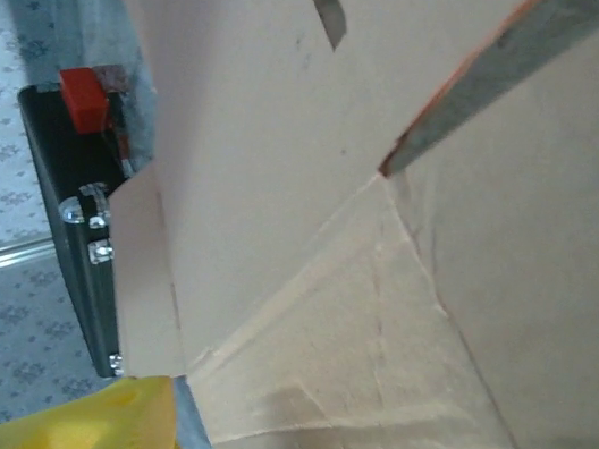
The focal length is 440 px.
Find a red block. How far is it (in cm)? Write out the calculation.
Location: (84, 94)
Endpoints: (73, 69), (99, 132)
Apparent size = √((99 - 73)² + (132 - 69)²) = 68 px
True size ≈ 6.5 cm
Distance = focal length · true size / apparent size = 440 · 6.5 / 68 = 42.1 cm
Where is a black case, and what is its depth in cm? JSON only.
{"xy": [74, 160], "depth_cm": 38.2}
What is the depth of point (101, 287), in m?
0.421
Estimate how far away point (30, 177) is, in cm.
75.8
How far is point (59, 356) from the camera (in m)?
0.791
